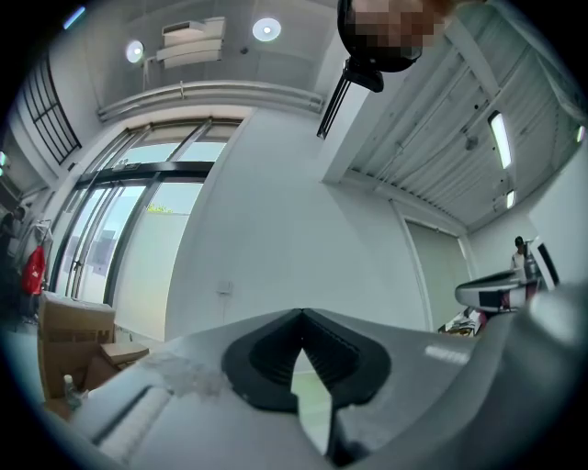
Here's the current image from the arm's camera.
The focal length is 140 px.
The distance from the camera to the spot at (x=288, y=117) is 2.17m.
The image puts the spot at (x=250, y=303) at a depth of 0.80m.
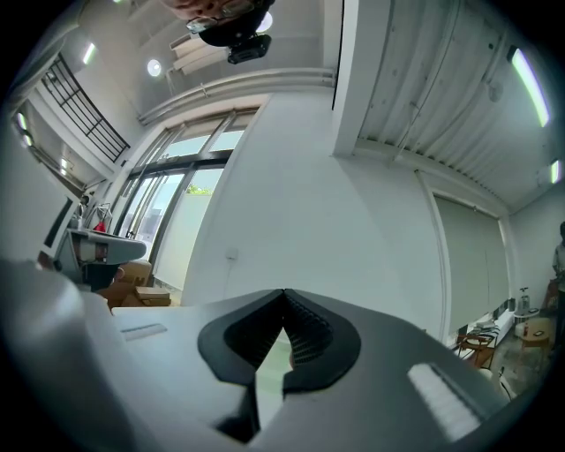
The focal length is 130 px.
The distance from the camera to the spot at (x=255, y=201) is 1.15m.
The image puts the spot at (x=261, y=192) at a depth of 1.18m.
